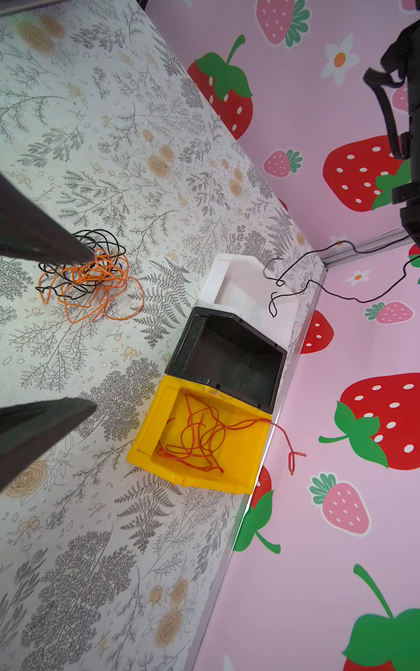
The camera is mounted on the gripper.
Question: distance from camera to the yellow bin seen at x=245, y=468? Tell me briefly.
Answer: That's 37 centimetres.

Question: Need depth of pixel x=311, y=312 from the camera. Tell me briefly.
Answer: I'd say 68 centimetres.

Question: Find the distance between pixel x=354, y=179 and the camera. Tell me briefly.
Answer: The depth is 59 centimetres.

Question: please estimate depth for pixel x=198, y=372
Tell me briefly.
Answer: Close to 41 centimetres.

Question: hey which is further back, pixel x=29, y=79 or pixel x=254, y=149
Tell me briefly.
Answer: Pixel x=254, y=149 is the more distant one.

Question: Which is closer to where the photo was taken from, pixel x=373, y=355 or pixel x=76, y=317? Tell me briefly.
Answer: Pixel x=76, y=317 is the nearer one.

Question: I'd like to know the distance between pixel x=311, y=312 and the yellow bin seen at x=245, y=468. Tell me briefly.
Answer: My estimate is 47 centimetres.

